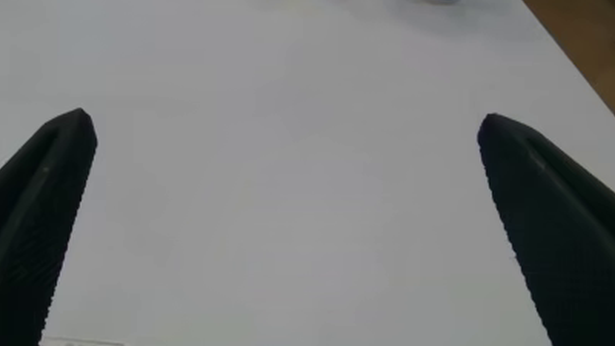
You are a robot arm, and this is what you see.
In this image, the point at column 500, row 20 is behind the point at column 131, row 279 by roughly 266 millimetres.
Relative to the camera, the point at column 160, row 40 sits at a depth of 394 millimetres.
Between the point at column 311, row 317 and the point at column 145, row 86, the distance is 206 millimetres.
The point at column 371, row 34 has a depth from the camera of 454 millimetres.
